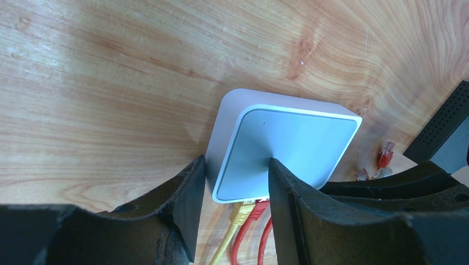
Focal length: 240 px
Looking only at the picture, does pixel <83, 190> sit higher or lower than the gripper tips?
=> lower
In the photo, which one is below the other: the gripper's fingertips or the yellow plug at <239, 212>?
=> the yellow plug at <239, 212>
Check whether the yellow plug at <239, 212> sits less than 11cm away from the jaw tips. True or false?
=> true
